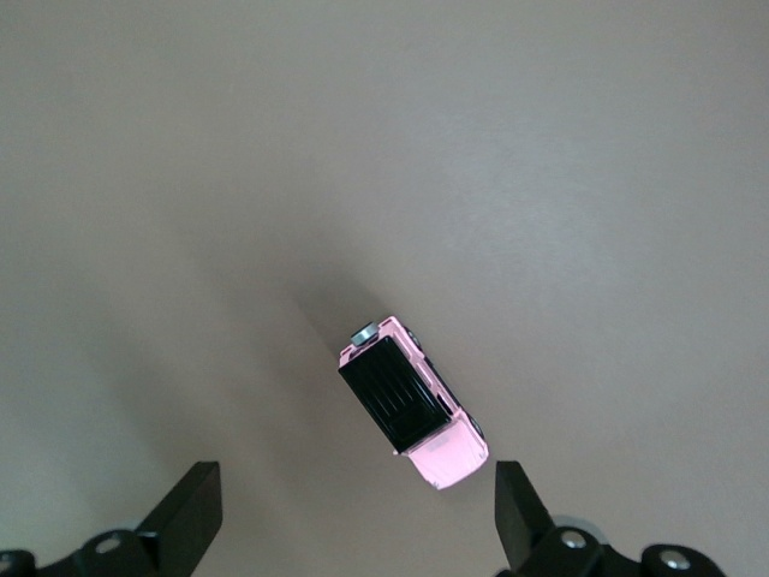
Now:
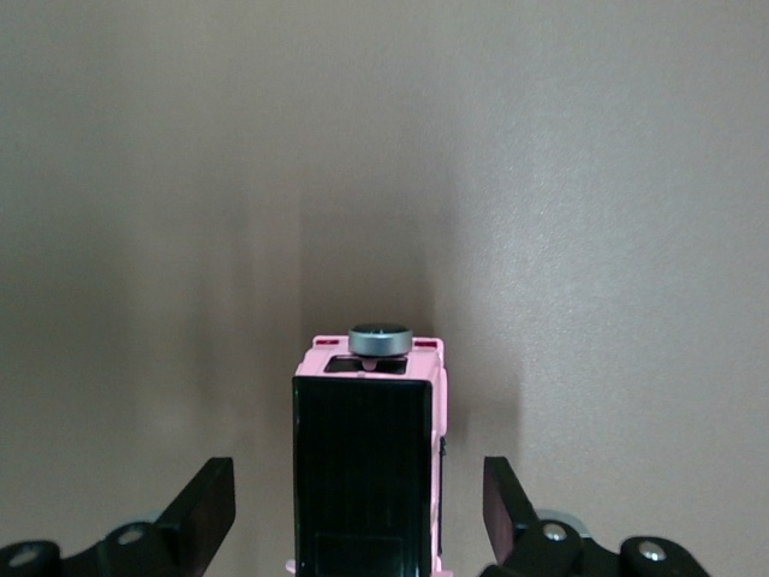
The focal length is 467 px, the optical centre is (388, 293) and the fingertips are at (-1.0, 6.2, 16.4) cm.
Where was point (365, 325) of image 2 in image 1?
[356, 332]
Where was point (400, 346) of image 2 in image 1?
[374, 330]
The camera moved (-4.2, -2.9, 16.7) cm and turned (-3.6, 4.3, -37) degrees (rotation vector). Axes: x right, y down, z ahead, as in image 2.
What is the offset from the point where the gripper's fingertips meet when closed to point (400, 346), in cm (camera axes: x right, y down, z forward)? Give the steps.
Match in image 1: (374, 330)
Lens distortion: small
Without the rotation = (374, 330) rotated by (3.6, -4.3, 37) degrees = (331, 276)
Disparity in y = 276 - 346 = -70 px
Pixels from centre = 276 - 293 = -17 px
Depth = (focal length * move down - pixels from centre * move ahead) / disparity = (467 * (-2.9) - (-17) * 16.7) / (-70) = (-1354.3 - (-283.9)) / (-70) = -1070.4 / (-70) = 15.3 cm
Right of the camera = (x - centre x) * depth / focal length = (400 - 388) * 15.3 / 467 = 0.4 cm
Down from the camera = (y - centre y) * depth / focal length = (346 - 293) * 15.3 / 467 = 1.7 cm
Offset = (right, down, depth) - fingertips = (0.4, 1.7, 15.3) - (-1.0, 6.2, 16.4) = (1.4, -4.5, -1.1) cm
Between the fingers? no
